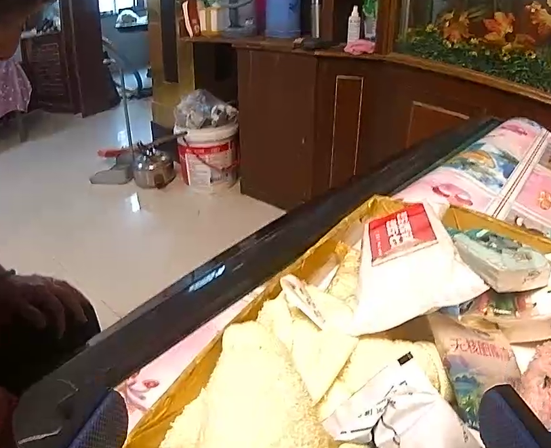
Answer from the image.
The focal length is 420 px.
Operator: which one closer to camera, the spot at [341, 375] or the spot at [45, 235]?
Robot: The spot at [341, 375] is in front.
Operator: whats closer to the camera the spot at [144, 223] or the spot at [397, 16]
Robot: The spot at [397, 16] is in front.
Operator: What's the distance to the spot at [215, 328] from the camera position in m?
Robot: The camera is 0.27 m from the spot at [215, 328].
Operator: What's the distance from my viewpoint to the spot at [47, 56] in m?
Robot: 3.42 m.
Operator: How far away from the viewer does the spot at [13, 427] sit in m?
Robot: It's about 0.19 m away.
